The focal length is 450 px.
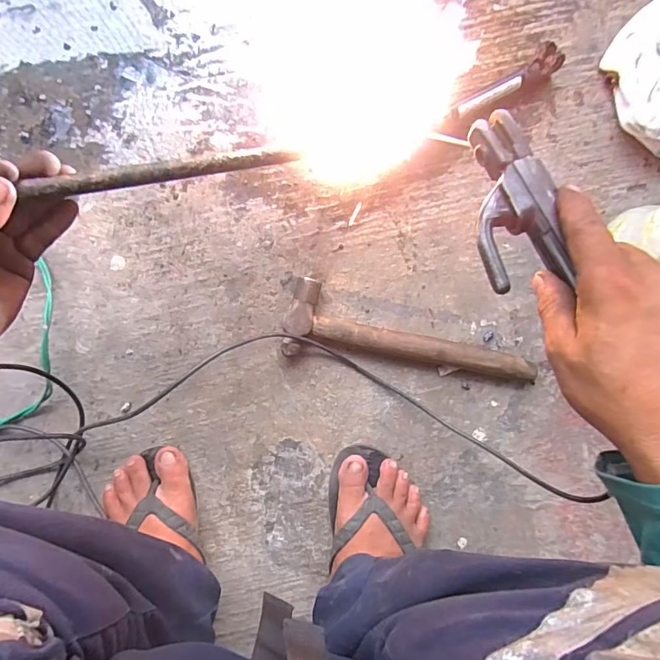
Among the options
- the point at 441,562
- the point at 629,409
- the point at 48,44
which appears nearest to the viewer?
the point at 629,409

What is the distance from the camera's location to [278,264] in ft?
1.670

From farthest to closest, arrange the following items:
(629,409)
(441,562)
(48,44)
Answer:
(48,44) > (441,562) > (629,409)

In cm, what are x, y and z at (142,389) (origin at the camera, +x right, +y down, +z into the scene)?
(-21.1, 6.7, 50.6)

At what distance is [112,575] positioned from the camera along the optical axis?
12.46 inches

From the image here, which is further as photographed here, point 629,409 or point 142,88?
point 142,88

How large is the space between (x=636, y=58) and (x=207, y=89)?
0.467 m

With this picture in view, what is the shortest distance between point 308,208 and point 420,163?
5.41 inches

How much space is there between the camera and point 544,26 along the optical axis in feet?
1.689

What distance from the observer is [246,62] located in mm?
498

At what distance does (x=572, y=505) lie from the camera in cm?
54.5

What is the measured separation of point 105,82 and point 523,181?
1.484ft

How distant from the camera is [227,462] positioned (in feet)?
1.696

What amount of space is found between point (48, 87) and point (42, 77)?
0.012 metres

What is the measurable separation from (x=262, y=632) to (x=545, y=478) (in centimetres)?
35.7

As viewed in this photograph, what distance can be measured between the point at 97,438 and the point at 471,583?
414 mm

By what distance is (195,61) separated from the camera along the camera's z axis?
19.52 inches

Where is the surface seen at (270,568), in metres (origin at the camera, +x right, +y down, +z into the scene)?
(-0.069, 0.277, 0.524)

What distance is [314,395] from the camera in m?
0.519

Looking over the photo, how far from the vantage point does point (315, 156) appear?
1.675ft

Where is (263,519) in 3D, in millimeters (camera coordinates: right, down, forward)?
(-77, 219, 522)

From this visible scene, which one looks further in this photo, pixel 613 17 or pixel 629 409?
pixel 613 17
